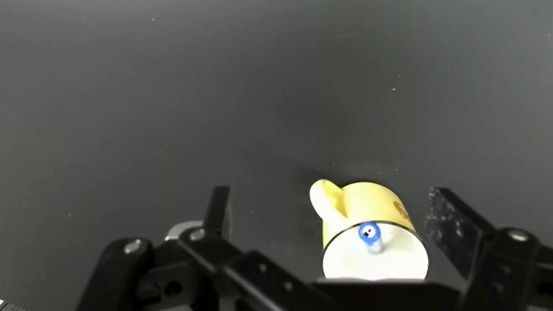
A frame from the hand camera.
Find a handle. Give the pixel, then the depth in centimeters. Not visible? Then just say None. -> column 323, row 200, 33 centimeters
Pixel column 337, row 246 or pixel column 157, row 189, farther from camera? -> Pixel column 157, row 189.
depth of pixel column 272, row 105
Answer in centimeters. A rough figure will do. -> ~37 centimeters.
